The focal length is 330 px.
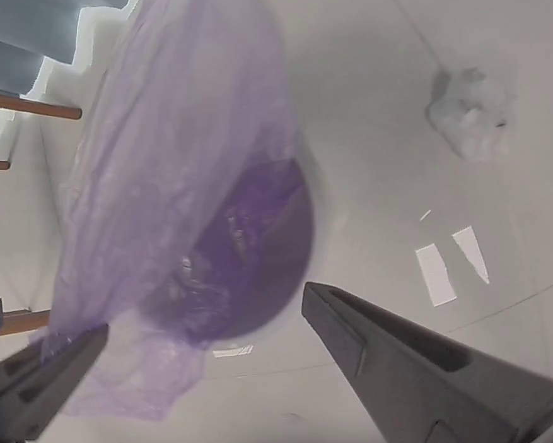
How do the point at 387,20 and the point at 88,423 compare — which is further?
the point at 88,423

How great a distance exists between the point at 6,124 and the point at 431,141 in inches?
39.42

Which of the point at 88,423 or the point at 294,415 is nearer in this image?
the point at 294,415

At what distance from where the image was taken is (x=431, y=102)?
16.78 inches

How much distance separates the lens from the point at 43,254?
0.67 metres

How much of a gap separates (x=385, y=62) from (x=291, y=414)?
538 mm

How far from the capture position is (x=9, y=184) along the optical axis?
2.269 ft

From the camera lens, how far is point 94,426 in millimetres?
675

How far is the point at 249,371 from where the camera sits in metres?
0.54

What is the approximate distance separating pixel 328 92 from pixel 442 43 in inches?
6.91

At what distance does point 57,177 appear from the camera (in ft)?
2.08

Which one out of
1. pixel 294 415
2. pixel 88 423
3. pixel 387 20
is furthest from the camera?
pixel 88 423

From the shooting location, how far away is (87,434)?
68.7 centimetres

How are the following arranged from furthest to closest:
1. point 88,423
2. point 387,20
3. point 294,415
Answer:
point 88,423 > point 294,415 > point 387,20

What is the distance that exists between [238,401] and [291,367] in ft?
0.38

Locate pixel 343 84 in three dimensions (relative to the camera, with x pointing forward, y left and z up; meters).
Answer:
(0.453, -0.103, 0.186)

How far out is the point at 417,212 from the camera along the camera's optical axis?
17.78 inches

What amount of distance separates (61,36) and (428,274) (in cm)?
79.0

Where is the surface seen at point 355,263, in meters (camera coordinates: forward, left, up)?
(0.482, -0.111, -0.059)

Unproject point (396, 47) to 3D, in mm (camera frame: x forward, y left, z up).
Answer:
(425, -181, 226)

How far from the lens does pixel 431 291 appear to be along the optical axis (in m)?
0.46

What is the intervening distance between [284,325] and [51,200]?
579 mm

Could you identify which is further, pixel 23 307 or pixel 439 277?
pixel 23 307
